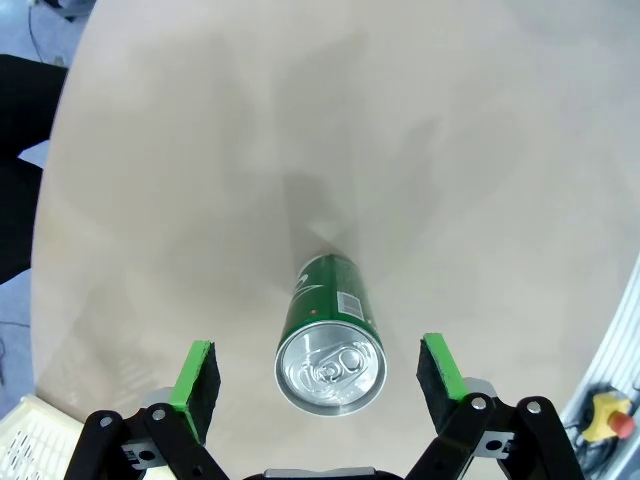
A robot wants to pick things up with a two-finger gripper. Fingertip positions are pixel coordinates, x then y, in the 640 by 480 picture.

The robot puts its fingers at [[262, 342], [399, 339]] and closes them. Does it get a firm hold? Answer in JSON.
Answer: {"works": true}

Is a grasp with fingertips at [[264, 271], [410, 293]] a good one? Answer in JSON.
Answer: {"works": false, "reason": "slips"}

